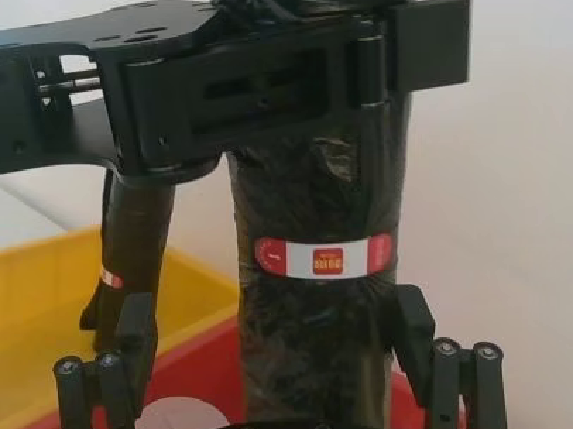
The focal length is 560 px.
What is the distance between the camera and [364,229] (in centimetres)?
13.8

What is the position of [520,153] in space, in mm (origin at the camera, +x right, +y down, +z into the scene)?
(142, -38, 345)

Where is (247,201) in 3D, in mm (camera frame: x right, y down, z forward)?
(-10, -3, 142)

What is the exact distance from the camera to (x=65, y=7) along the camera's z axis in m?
0.575

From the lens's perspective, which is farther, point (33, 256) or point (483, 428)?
point (33, 256)

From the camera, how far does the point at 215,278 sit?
17.24 inches

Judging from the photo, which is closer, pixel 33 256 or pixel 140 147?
pixel 140 147

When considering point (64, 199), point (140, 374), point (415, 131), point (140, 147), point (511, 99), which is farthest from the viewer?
point (64, 199)

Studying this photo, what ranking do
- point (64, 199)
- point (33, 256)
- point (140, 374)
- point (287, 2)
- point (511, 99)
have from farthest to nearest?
1. point (64, 199)
2. point (33, 256)
3. point (511, 99)
4. point (140, 374)
5. point (287, 2)

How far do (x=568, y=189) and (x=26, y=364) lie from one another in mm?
384

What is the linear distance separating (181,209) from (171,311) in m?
0.103

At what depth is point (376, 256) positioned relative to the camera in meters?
0.144

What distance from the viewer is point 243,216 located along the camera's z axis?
14.6cm

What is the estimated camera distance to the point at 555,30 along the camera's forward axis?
12.59 inches

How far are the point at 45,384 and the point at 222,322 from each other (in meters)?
0.135

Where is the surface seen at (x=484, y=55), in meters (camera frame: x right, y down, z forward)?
(0.121, -0.098, 0.345)

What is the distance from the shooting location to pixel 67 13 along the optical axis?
1.889 feet

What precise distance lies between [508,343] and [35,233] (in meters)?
0.479

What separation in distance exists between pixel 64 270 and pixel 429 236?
0.295 m

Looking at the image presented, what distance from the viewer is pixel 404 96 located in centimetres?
13.1

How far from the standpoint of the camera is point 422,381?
149 mm

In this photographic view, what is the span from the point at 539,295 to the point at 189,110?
1.049ft

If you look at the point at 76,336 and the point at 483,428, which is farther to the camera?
the point at 76,336
